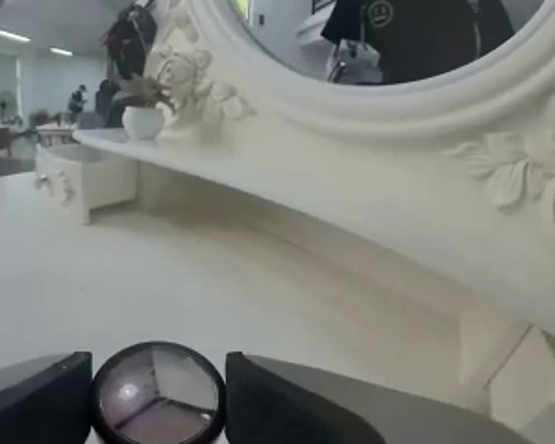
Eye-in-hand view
1. Which is further off, the spot at pixel <391, 337> or the compact seen at <161, 409>?
Comparing the spot at pixel <391, 337> with the compact seen at <161, 409>, the object at greater depth is the spot at pixel <391, 337>.
2. Which is further off, the spot at pixel <86, 221> or the spot at pixel <130, 291>?
Comparing the spot at pixel <86, 221> with the spot at pixel <130, 291>, the object at greater depth is the spot at pixel <86, 221>.
3. Which is further off, the spot at pixel <82, 263> or the spot at pixel <419, 309>?
Comparing the spot at pixel <82, 263> with the spot at pixel <419, 309>, the object at greater depth is the spot at pixel <419, 309>.
